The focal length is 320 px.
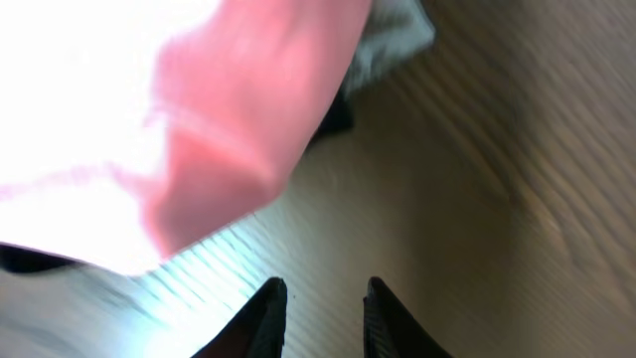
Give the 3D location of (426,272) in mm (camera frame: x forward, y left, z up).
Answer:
(202, -67, -58)

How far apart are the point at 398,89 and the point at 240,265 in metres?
0.139

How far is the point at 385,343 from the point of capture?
0.213ft

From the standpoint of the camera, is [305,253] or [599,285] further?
[599,285]

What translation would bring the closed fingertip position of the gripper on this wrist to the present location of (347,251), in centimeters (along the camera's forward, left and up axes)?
(10.0, -1.7, -0.9)

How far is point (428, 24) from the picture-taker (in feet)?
0.618

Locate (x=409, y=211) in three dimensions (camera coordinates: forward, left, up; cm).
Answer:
(19.7, -5.4, -1.9)

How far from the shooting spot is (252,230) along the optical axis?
0.616 ft

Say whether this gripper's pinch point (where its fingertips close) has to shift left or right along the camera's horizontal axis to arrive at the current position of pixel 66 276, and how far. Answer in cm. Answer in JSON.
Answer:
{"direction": "left", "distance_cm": 14.2}

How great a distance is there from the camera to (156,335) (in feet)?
0.615

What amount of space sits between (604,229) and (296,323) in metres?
0.211

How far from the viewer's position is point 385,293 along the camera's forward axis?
0.082 metres

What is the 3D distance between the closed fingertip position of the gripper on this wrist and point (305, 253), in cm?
9.8

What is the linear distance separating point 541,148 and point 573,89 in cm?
4.3

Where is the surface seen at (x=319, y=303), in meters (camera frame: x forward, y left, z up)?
(0.196, 0.001, -0.075)

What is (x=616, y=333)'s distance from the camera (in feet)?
0.723

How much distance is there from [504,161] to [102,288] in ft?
0.821

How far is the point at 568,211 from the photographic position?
20.8 centimetres

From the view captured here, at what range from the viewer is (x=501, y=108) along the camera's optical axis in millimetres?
197

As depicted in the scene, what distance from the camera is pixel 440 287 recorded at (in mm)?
204

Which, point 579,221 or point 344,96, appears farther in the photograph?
point 579,221

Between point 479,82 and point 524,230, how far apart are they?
99 mm

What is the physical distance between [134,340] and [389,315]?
182 millimetres

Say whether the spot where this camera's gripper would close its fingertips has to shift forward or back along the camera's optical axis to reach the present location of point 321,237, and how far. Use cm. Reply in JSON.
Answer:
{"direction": "forward", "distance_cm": 9.7}

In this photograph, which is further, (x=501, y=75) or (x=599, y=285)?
(x=599, y=285)
